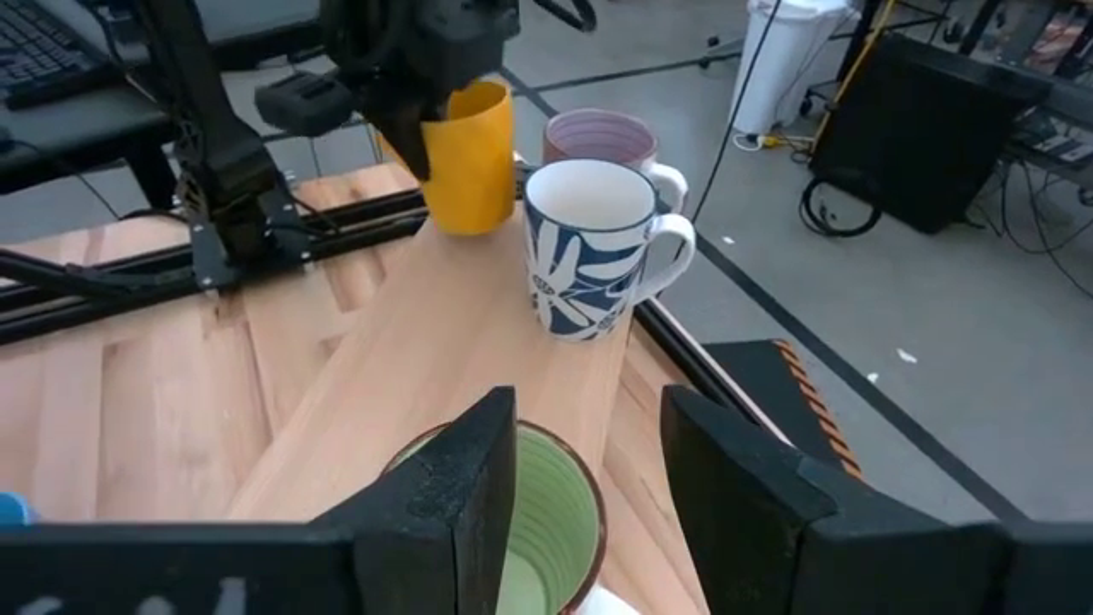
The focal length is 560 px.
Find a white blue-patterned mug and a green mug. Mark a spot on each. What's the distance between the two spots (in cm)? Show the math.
White blue-patterned mug: pixel (593, 222), depth ≈ 33.5 cm
Green mug: pixel (559, 513), depth ≈ 23.2 cm
Offset across the image ≈ 14.0 cm
Depth offset = 33.5 - 23.2 = 10.3 cm
Distance = √(offset across the image² + depth offset²) = √(14.0² + 10.3²) = 17.4 cm
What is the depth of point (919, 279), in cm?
214.4
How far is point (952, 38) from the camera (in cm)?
295.3
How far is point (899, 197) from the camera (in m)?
2.352
